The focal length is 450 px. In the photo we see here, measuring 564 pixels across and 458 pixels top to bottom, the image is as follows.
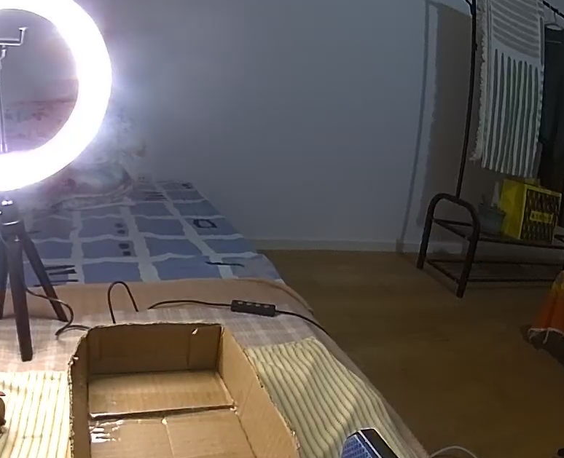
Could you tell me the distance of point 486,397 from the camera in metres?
1.153

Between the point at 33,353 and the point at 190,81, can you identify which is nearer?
the point at 33,353

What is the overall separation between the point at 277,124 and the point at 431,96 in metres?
0.871

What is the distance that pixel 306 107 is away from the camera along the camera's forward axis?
1.944 m

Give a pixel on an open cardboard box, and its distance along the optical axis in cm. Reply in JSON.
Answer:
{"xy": [185, 438], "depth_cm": 39.2}

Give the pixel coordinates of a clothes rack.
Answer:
[535, 111]

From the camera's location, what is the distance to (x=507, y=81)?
5.979 feet

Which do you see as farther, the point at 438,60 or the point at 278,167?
the point at 438,60

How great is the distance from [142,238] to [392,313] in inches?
38.11

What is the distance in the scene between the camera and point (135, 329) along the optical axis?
47.2cm

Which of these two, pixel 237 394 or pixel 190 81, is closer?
pixel 237 394

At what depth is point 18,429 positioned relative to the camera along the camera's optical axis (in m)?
0.355

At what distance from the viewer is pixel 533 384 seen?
1.249 m

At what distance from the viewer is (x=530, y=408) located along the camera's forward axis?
1.117 metres

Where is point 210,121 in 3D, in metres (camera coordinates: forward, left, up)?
(1.800, 0.276, 0.443)

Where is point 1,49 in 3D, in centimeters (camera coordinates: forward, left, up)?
(41.5, 29.9, 22.4)

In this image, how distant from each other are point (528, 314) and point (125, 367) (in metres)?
1.872

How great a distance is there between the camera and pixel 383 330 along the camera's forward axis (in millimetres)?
1464

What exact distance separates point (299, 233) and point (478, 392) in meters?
1.146
